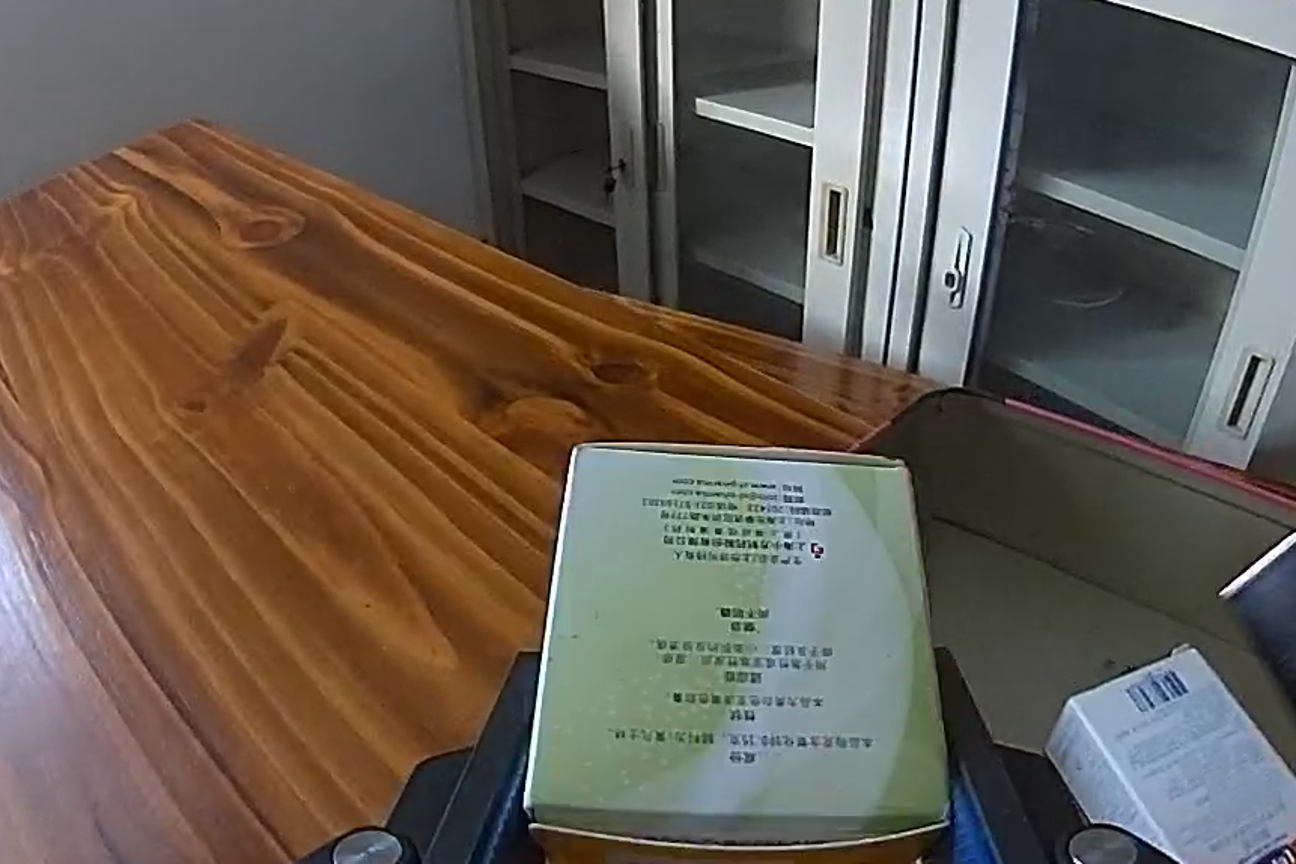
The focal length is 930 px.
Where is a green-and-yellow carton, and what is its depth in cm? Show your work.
Pixel: (735, 738)
Endpoints: (539, 683), (936, 697)
Span in the image = sqrt((936 - 539)**2 + (697 - 683)**2) = 397 px
Actual span ~ 4.2 cm
Distance from the camera = focal length * actual span / span in the image = 930 * 4.2 / 397 = 9.8 cm
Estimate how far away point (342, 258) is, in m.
0.461
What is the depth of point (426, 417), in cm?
35.1
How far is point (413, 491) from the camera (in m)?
0.318
